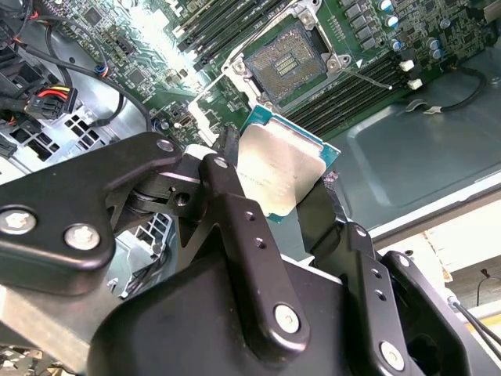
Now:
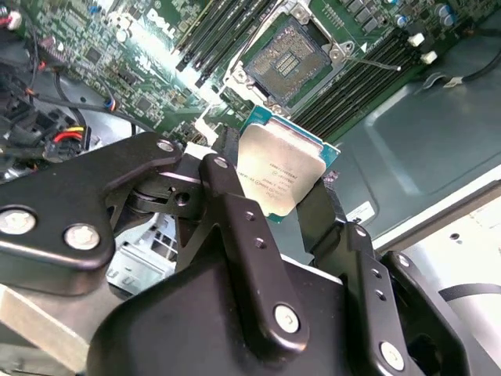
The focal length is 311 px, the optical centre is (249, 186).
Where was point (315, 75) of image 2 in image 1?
[309, 80]
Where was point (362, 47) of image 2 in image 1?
[357, 62]
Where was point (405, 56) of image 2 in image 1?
[395, 78]
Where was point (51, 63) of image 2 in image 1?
[45, 16]
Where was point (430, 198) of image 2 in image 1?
[400, 210]
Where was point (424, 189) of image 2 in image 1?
[395, 201]
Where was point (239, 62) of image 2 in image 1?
[241, 53]
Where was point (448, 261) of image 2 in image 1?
hidden
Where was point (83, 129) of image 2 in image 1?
[69, 90]
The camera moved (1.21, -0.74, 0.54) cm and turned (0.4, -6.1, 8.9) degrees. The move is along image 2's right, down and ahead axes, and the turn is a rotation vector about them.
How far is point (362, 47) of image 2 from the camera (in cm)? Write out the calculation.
Match in image 1: (357, 62)
Lens distortion: small
With the camera's turn undone = (357, 62) rotated by (-0.4, 6.1, -8.9) degrees = (374, 41)
Shift in x = 374 - 362 = 12 px
Pixels from centre = 374 - 249 = 125 px
Depth = (focal length · move right - pixels from centre · move ahead) / shift = (311 · 1.21 - 125 · 0.54) / 12 = (376.31 - 67.5) / 12 = 308.81 / 12 = 25.7 cm
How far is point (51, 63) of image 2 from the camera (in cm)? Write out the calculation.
Match in image 1: (45, 16)
Lens distortion: small
With the camera's turn undone = (45, 16) rotated by (-0.4, 6.1, -8.9) degrees = (68, 58)
Shift in x = 68 - 51 = 17 px
Pixels from centre = 68 - 249 = -181 px
Depth = (focal length · move right - pixels from centre · move ahead) / shift = (311 · 1.21 - (-181) · 0.54) / 17 = (376.31 - (-97.74)) / 17 = 474.05 / 17 = 27.9 cm
